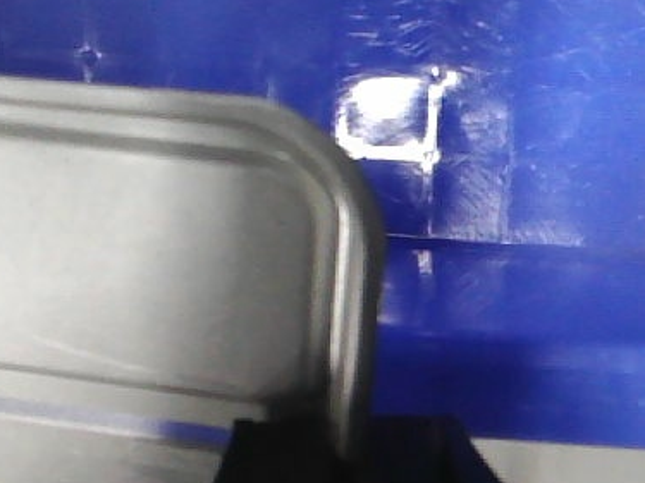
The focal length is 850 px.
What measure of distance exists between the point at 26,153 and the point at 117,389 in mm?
38

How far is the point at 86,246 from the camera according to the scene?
12.6cm

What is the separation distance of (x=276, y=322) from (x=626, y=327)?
6.5 cm

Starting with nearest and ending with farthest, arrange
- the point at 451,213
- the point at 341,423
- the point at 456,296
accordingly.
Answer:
1. the point at 341,423
2. the point at 456,296
3. the point at 451,213

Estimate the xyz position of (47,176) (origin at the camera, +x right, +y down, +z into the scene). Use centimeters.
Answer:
(-4.0, -1.0, 12.6)

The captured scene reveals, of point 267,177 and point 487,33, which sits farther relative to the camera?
point 487,33

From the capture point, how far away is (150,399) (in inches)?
5.04

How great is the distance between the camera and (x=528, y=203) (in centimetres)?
28.8

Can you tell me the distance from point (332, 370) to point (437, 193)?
0.570 feet

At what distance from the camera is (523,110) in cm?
28.9

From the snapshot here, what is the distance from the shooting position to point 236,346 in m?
0.12

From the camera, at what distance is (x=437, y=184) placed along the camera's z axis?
0.28 meters

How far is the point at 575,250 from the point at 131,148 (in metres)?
0.20

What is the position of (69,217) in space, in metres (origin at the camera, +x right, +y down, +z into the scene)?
(-0.037, -0.004, 0.126)

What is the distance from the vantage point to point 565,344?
135 millimetres

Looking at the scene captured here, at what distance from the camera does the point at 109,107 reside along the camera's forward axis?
0.398 feet

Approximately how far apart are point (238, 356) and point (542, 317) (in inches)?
2.34

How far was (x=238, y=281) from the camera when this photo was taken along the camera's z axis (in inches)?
4.80

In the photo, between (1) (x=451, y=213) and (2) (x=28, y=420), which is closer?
(2) (x=28, y=420)

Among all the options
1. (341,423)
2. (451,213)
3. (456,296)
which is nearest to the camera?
(341,423)

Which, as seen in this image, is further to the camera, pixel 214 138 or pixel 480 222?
pixel 480 222

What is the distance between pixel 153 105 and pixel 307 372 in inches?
1.70

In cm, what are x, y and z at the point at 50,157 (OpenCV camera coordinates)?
(-4.0, -1.2, 12.6)
